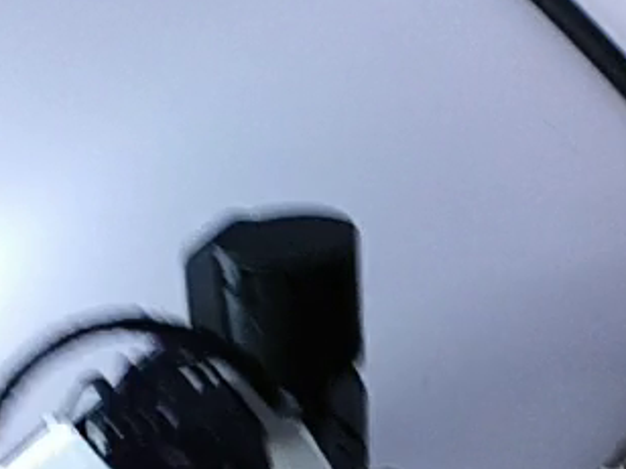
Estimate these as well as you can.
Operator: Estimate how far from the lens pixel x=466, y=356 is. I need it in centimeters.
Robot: It's roughly 75.2 centimeters from the lens.
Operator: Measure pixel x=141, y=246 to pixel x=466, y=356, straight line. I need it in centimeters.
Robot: Estimated: 37.4 centimeters.
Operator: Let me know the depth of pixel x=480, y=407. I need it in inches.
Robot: 29.5 inches or so.
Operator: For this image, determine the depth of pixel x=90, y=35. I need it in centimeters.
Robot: 73.3 centimeters from the camera.
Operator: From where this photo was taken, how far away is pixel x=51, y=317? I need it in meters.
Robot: About 0.708 meters from the camera.
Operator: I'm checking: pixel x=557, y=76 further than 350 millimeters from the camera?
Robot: yep
